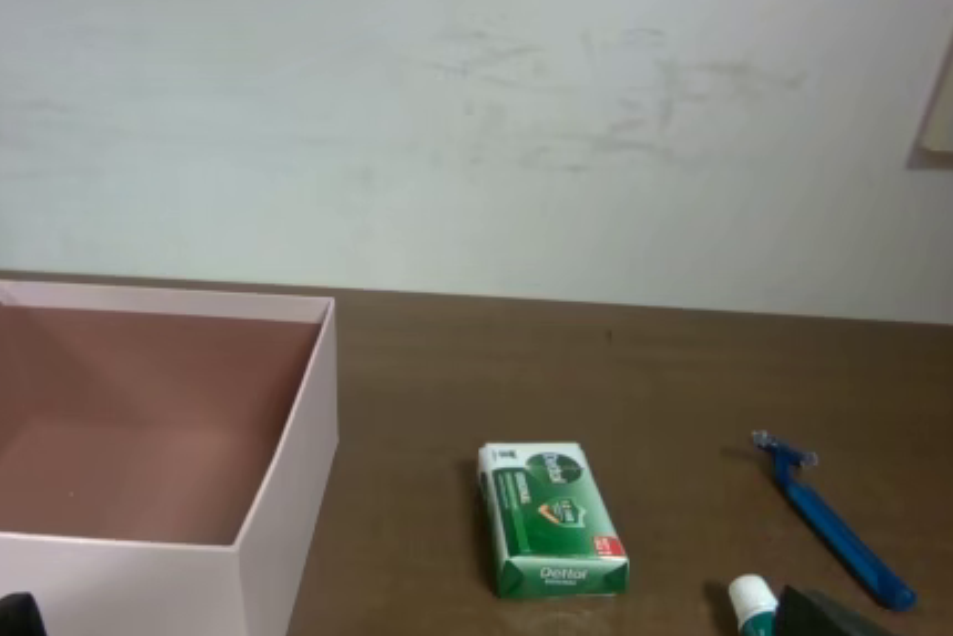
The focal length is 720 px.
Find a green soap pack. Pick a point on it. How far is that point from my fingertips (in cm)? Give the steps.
Where the fingertips would meet: pixel (391, 633), depth ≈ 9.5 cm
Green soap pack: pixel (559, 548), depth ≈ 31.5 cm
Ahead = object depth − fingertip depth = 31.5 − 9.5 = 22.0 cm
Right of the fingertips ≈ 7.3 cm
Down from the fingertips ≈ 4.3 cm
Distance = √(ahead² + right² + down²) = √(22.0² + 7.3² + 4.3²) = 23.6 cm
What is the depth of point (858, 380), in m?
0.510
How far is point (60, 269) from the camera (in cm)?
65.8
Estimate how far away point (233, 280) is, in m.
0.647
